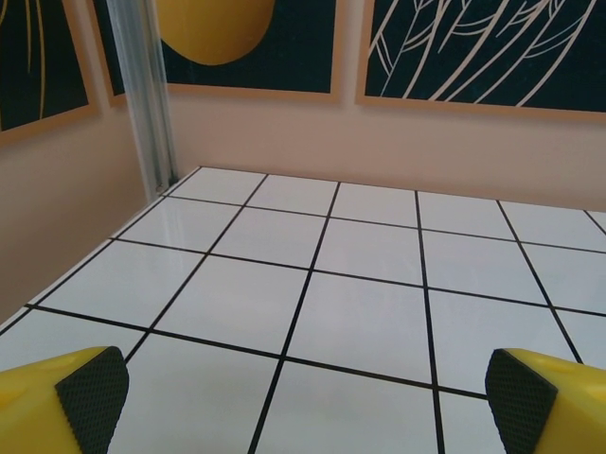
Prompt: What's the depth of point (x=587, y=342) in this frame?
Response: 27.0 cm

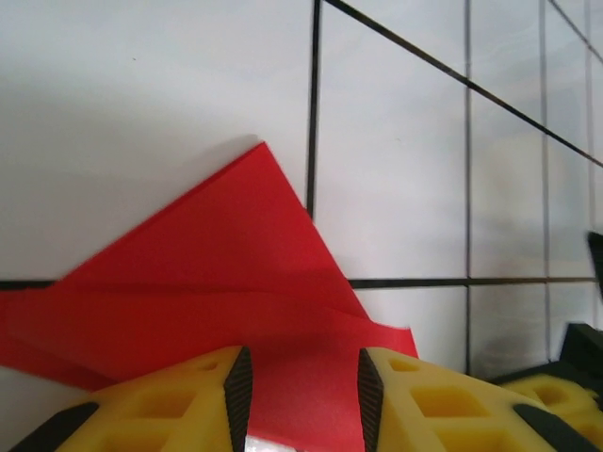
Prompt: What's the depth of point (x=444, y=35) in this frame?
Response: 17.6 cm

